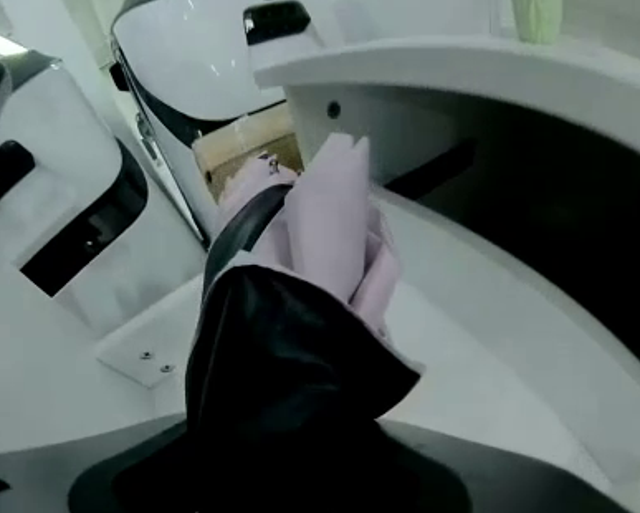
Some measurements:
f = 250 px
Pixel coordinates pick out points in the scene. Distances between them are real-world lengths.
Straight-line distance, the spot at pixel [487, 340] to the spot at pixel [485, 388]: 3.9 cm.
Straight-line distance, the spot at pixel [487, 338] to the spot at pixel [146, 237]: 63.9 cm.
Straight-line distance, the spot at pixel [177, 277] to the spot at pixel [100, 263]: 20.7 cm.
The distance from the camera to the spot at pixel [283, 151] is 33.2 cm.
From where the picture was taken, the spot at pixel [485, 388] is about 17.8 cm away.
The estimated depth of the spot at pixel [100, 263] from the camera is 41.5 cm.
The depth offset of the spot at pixel [177, 277] relative to the spot at pixel [487, 338] is 40.1 cm.
